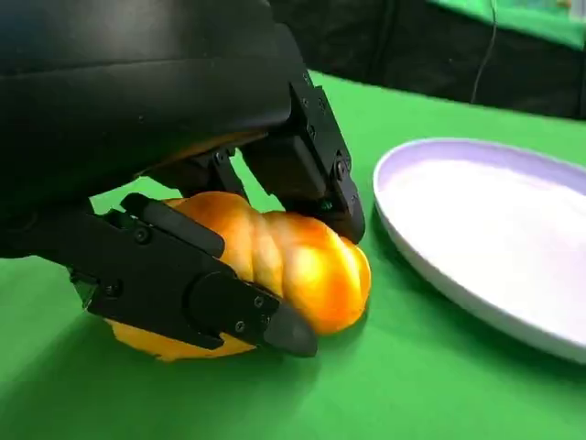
What's the camera's distance to pixel column 430, row 247? Answer: 0.189 m
Estimate depth: pixel column 572, row 192. Answer: 0.253 m
What is the distance between the camera and the plate located at column 494, row 238? Answer: 0.202 m
